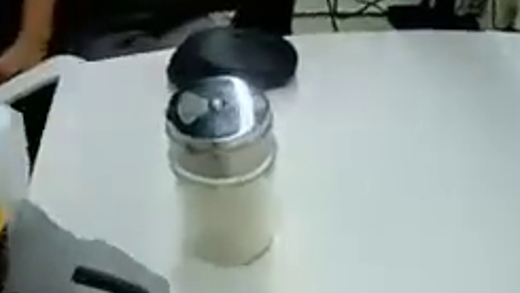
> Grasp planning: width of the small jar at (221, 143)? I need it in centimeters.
approximately 4.1 centimeters
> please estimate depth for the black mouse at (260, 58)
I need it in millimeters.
approximately 326 millimeters
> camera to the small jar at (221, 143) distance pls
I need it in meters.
approximately 0.169 meters
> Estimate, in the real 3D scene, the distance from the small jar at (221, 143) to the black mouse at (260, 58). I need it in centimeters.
approximately 18.0 centimeters
